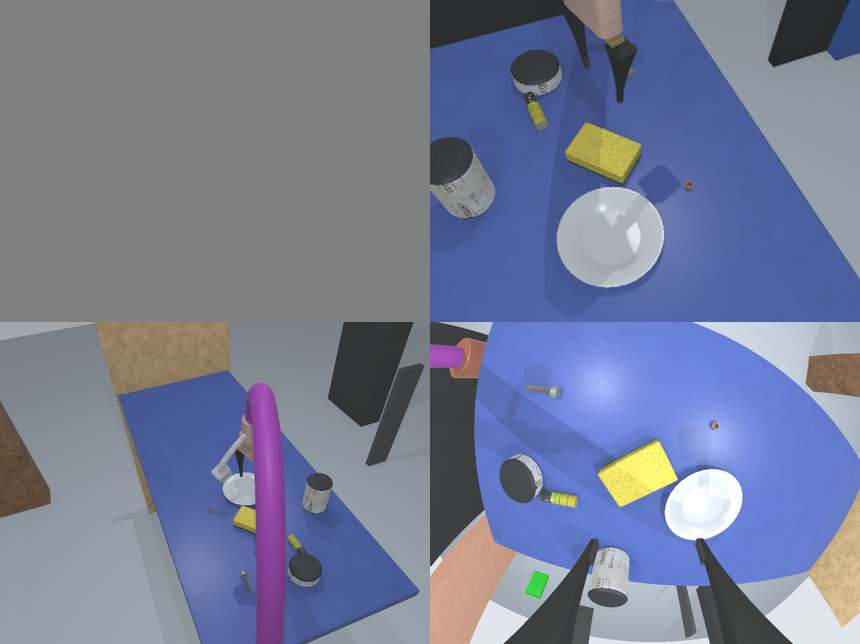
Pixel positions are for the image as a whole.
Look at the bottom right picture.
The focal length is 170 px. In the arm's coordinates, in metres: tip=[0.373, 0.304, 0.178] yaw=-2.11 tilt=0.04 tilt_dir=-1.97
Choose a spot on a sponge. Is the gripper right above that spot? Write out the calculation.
Sponge: pixel (638, 473)
Going straight down, the gripper lands at: (642, 470)
Error right in the image: about -0.007 m
Error up in the image: about -0.003 m
Image right, in the arm's axes = (cos(yaw), sin(yaw)) = (cos(-2.11), sin(-2.11)) = (-0.513, -0.858)
Image up, in the arm's axes = (-sin(yaw), cos(yaw)) = (0.858, -0.513)
Move = error right * image right + error up * image up = -0.007 * (-0.513, -0.858) + (-0.003) * (0.858, -0.513) = (0.001, 0.008) m
New position = tip + move = (0.373, 0.304) + (0.001, 0.008) = (0.374, 0.312) m
Length of the move = sqrt(0.001^2 + 0.008^2) = 0.008 m
Lined up (within 0.02 m)? 0.008 < 0.02, so yes
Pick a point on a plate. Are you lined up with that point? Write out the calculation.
Plate: pixel (704, 504)
Going straight down, the gripper lands at: (642, 470)
Error right in the image: about 0.111 m
Error up in the image: about -0.076 m
Image right, in the arm's axes = (cos(yaw), sin(yaw)) = (cos(-2.11), sin(-2.11)) = (-0.513, -0.858)
Image up, in the arm's axes = (-sin(yaw), cos(yaw)) = (0.858, -0.513)
Move = error right * image right + error up * image up = 0.111 * (-0.513, -0.858) + (-0.076) * (0.858, -0.513) = (-0.122, -0.056) m
New position = tip + move = (0.373, 0.304) + (-0.122, -0.056) = (0.251, 0.248) m
Length of the move = sqrt((-0.122)^2 + (-0.056)^2) = 0.134 m
Lined up (within 0.02 m)? 0.134 >= 0.02, so no
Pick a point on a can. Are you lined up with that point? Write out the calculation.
Can: pixel (610, 578)
Going straight down, the gripper lands at: (642, 470)
Error right in the image: about -0.061 m
Error up in the image: about -0.175 m
Image right, in the arm's axes = (cos(yaw), sin(yaw)) = (cos(-2.11), sin(-2.11)) = (-0.513, -0.858)
Image up, in the arm's axes = (-sin(yaw), cos(yaw)) = (0.858, -0.513)
Move = error right * image right + error up * image up = -0.061 * (-0.513, -0.858) + (-0.175) * (0.858, -0.513) = (-0.119, 0.142) m
New position = tip + move = (0.373, 0.304) + (-0.119, 0.142) = (0.254, 0.446) m
Length of the move = sqrt((-0.119)^2 + 0.142^2) = 0.185 m
Lined up (within 0.02 m)? 0.185 >= 0.02, so no
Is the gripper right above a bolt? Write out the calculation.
Bolt: pixel (552, 391)
Going straight down, the gripper lands at: (642, 470)
Error right in the image: about -0.128 m
Error up in the image: about 0.124 m
Image right, in the arm's axes = (cos(yaw), sin(yaw)) = (cos(-2.11), sin(-2.11)) = (-0.513, -0.858)
Image up, in the arm's axes = (-sin(yaw), cos(yaw)) = (0.858, -0.513)
Move = error right * image right + error up * image up = -0.128 * (-0.513, -0.858) + 0.124 * (0.858, -0.513) = (0.172, 0.046) m
New position = tip + move = (0.373, 0.304) + (0.172, 0.046) = (0.545, 0.350) m
Length of the move = sqrt(0.172^2 + 0.046^2) = 0.178 m
Lined up (within 0.02 m)? 0.178 >= 0.02, so no
